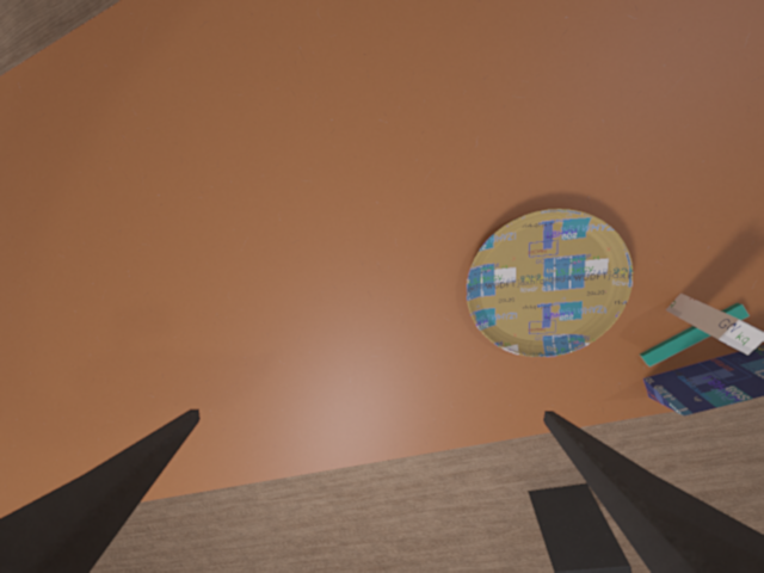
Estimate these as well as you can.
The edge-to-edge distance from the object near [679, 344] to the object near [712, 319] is 5 mm.
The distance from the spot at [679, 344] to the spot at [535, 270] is 164 mm.
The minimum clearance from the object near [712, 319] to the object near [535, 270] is 45 mm.
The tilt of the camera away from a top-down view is 20°.
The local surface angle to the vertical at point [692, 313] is 0°.
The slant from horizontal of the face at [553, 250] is 0°.
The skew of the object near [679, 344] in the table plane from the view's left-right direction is 41°.
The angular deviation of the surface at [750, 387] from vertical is 0°.
